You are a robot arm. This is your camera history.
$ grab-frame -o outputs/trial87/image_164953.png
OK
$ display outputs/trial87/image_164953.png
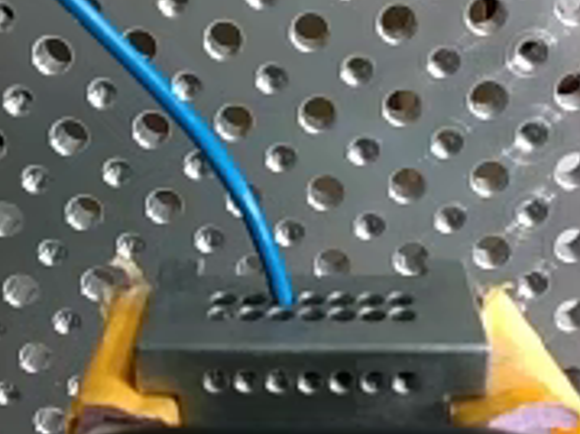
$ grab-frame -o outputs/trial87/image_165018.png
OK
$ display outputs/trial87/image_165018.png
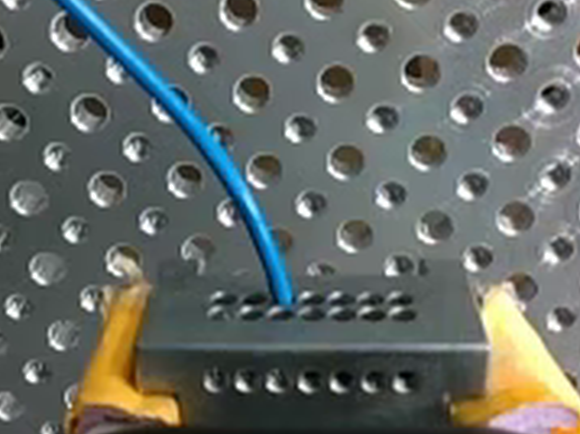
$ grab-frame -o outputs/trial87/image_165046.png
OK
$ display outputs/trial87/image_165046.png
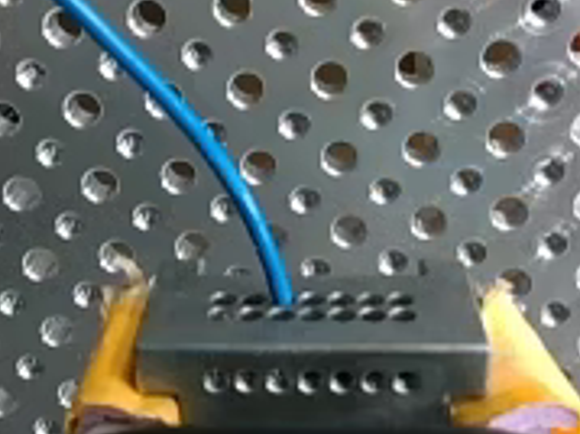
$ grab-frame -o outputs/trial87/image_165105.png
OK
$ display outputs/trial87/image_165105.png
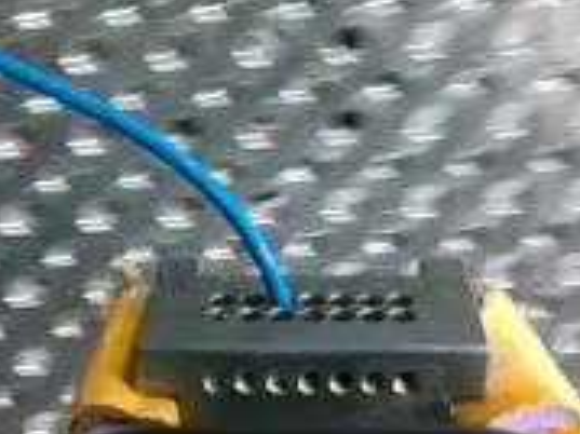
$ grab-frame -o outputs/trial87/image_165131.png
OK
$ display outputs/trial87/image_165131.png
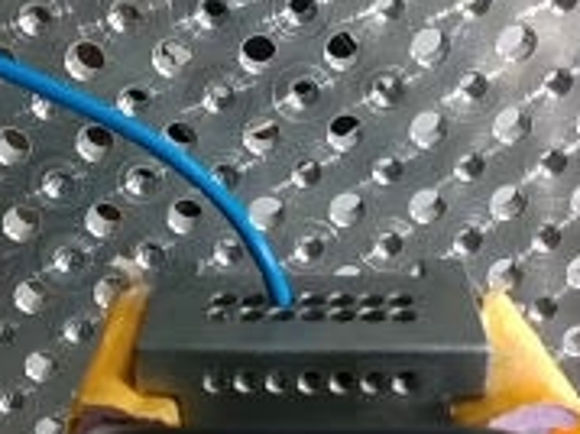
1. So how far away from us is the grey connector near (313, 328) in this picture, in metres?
0.115
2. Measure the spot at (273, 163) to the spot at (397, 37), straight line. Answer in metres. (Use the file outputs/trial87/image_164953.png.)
0.042
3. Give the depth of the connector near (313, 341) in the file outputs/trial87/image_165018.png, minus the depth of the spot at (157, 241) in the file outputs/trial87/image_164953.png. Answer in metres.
-0.132
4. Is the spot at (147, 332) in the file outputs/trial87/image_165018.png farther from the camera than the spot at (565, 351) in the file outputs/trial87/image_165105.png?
Nope
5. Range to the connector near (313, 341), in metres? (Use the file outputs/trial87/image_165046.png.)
0.112
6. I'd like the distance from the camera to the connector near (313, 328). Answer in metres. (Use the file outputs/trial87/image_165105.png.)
0.114
